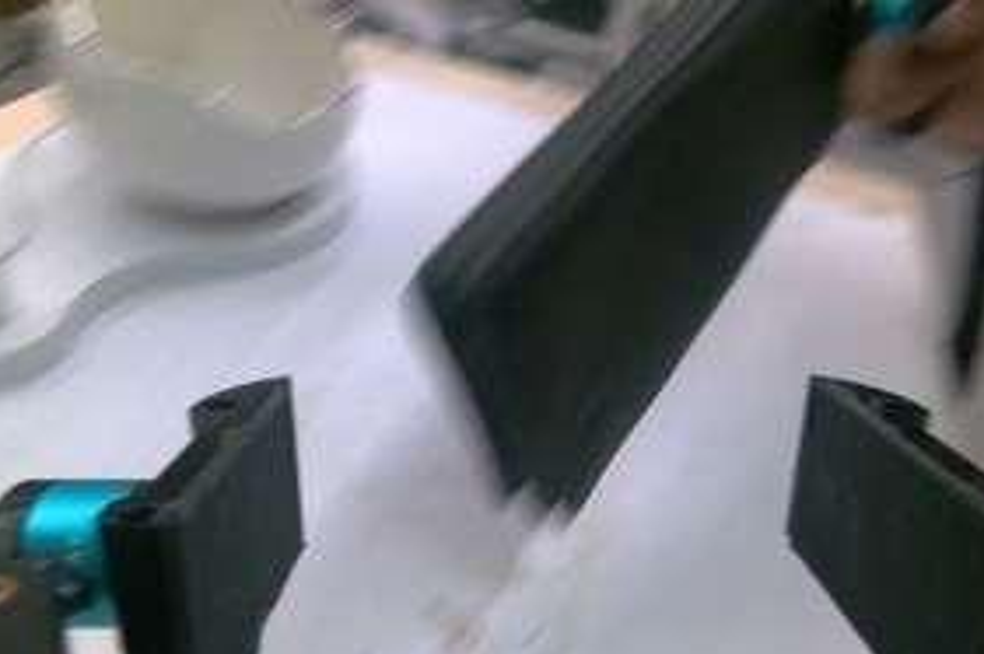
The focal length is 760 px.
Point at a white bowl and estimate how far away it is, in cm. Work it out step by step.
Pixel: (239, 124)
Opposite edges: (71, 104), (351, 104)
Span in pixels = 351 - 71 = 280 px
True span ≈ 11.7 cm
Depth = focal length * true span / span in pixels = 760 * 11.7 / 280 = 31.8 cm
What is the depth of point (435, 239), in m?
0.405
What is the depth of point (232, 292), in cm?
34.8
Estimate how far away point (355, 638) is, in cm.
23.2
